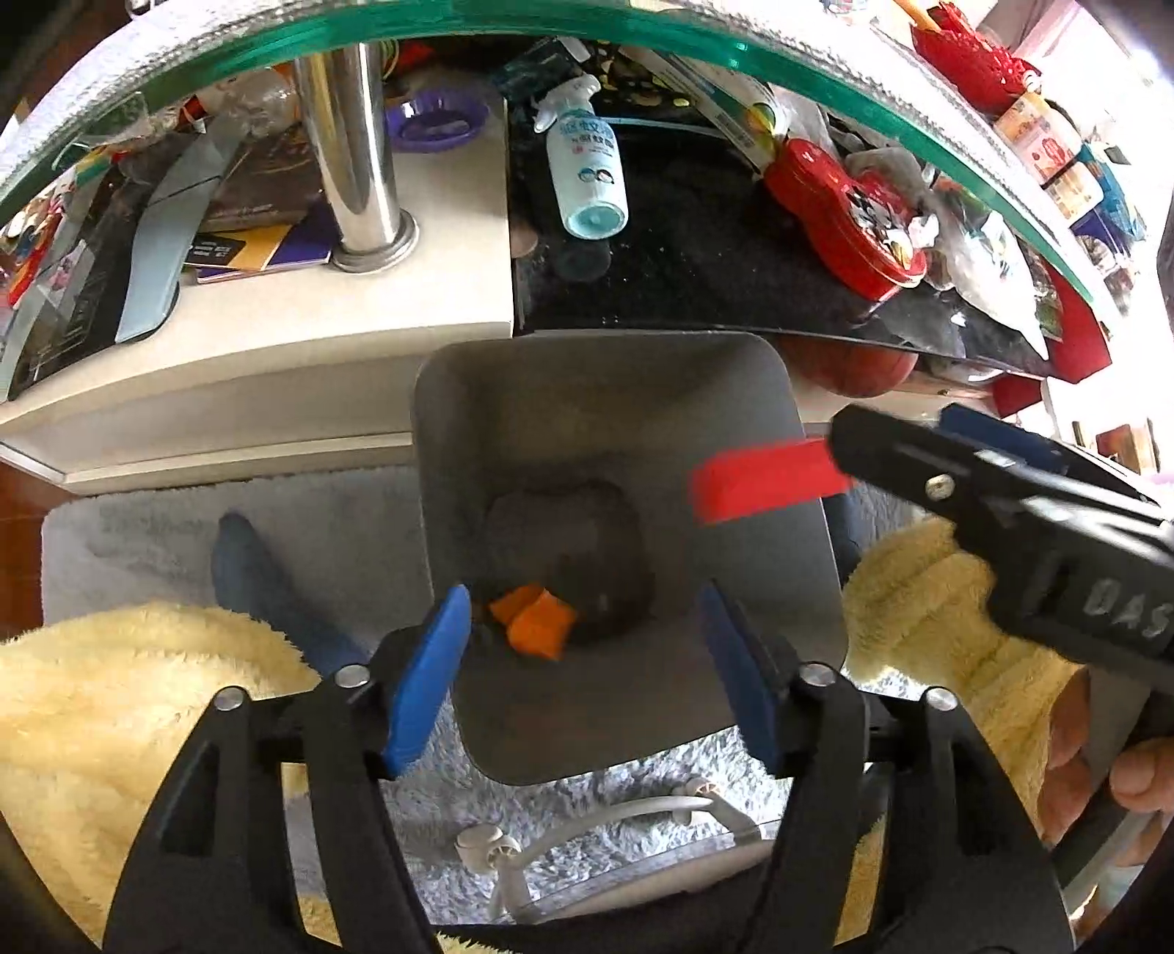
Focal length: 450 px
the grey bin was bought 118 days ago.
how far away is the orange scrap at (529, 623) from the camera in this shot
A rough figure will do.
17 centimeters
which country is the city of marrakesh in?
morocco
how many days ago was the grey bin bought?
118 days
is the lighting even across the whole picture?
no, the upper right is much brighter than the rest.
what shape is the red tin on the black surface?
heart
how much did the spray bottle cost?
can't tell from the photo
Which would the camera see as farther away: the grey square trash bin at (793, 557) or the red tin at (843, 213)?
the red tin
